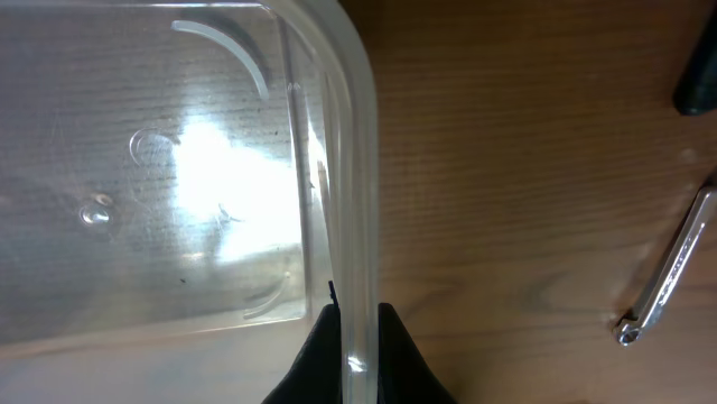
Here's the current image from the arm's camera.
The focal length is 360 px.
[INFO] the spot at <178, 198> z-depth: 15.8cm
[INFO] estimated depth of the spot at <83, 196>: 15.0cm
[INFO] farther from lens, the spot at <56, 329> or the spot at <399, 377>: the spot at <56, 329>
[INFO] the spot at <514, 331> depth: 26.1cm
